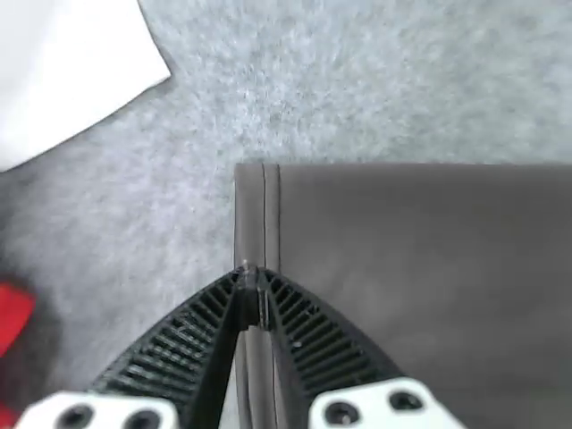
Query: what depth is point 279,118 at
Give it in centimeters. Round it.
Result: 18 cm
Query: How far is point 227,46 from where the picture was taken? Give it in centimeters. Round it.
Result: 18 cm
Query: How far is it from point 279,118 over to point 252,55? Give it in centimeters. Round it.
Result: 3 cm
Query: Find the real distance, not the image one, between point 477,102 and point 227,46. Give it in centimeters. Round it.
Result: 11 cm
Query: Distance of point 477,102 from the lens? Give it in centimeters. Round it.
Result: 18 cm
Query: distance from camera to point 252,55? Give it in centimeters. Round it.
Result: 18 cm
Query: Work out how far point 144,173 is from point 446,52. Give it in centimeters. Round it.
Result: 14 cm
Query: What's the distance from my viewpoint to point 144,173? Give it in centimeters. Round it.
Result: 18 cm
